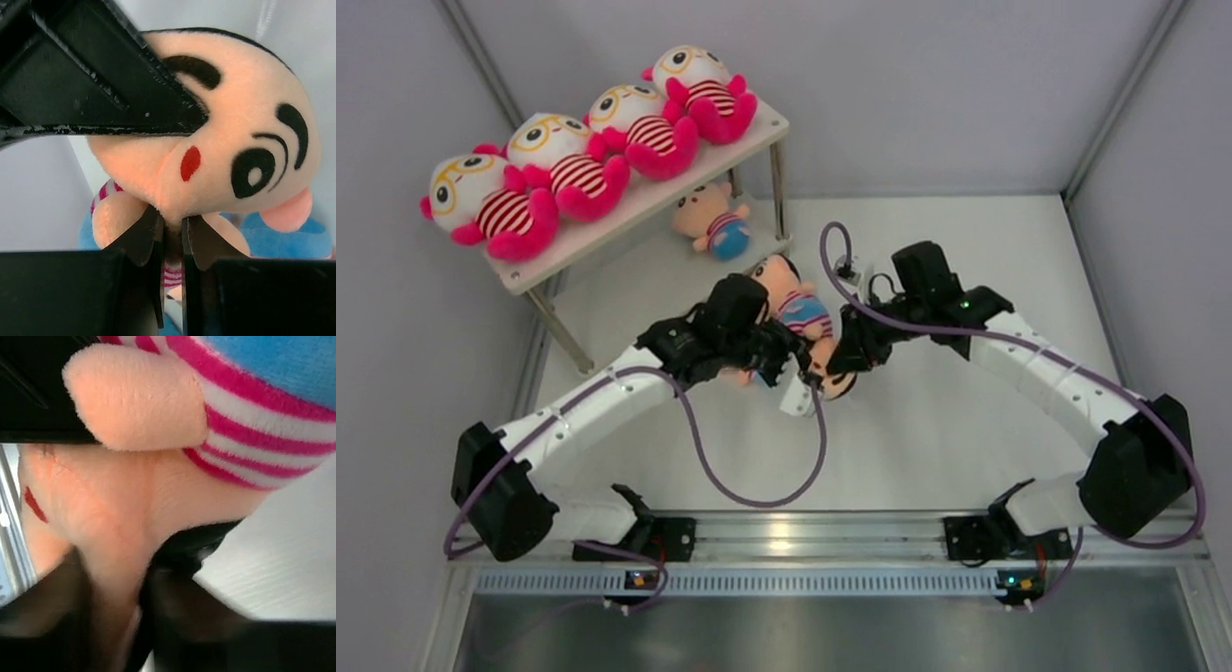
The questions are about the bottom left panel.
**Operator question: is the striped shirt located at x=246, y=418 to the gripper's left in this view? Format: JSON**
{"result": false}

